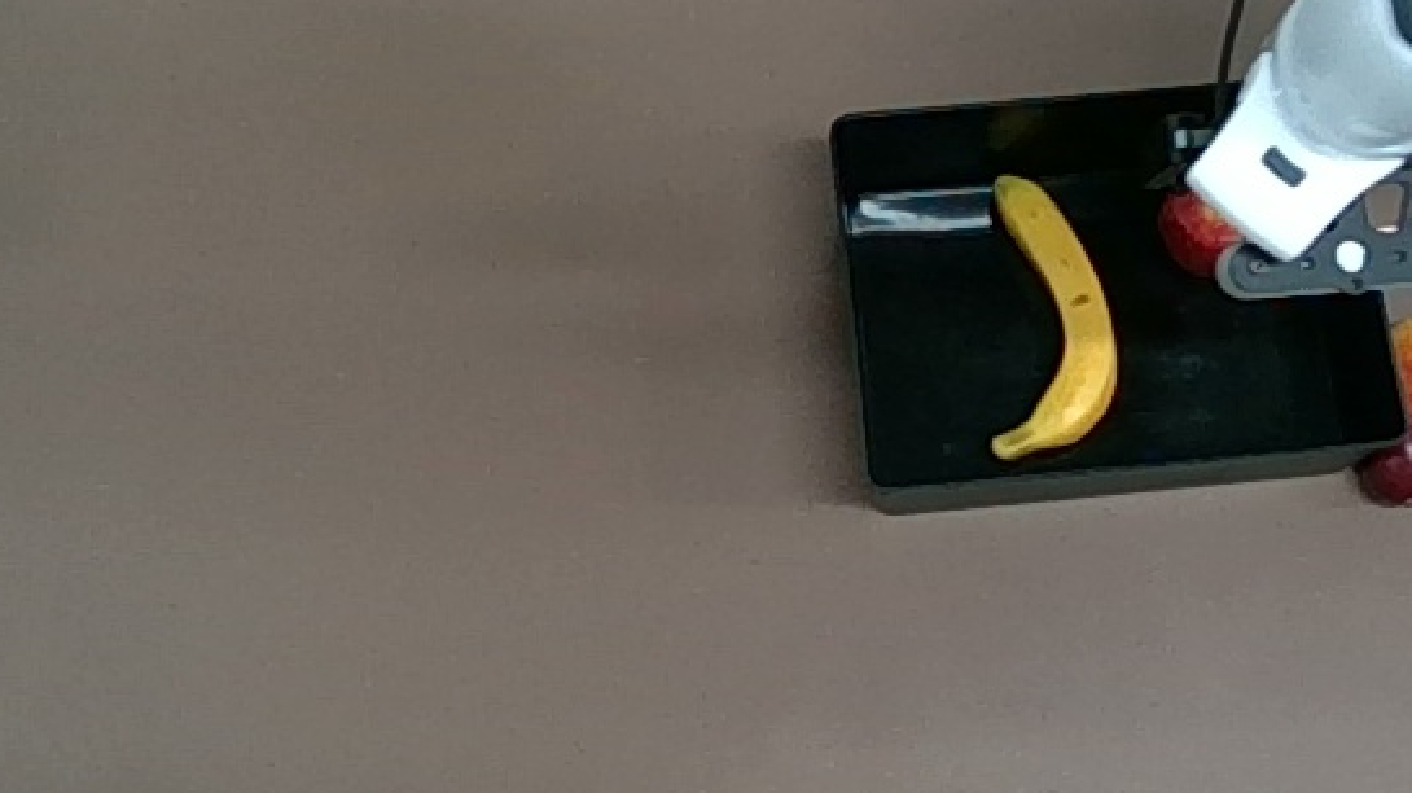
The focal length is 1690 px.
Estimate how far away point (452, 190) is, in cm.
114.5
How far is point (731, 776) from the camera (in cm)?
102.3
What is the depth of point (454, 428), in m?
1.093
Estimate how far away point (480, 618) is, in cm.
105.3
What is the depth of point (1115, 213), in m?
1.138
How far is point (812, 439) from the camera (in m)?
1.092
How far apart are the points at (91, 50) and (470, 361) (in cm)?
36.3
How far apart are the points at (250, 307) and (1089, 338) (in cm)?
55.2
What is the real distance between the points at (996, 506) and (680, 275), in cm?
25.9
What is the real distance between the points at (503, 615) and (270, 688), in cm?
14.8
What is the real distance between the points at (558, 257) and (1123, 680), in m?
0.459
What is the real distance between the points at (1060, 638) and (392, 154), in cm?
55.2
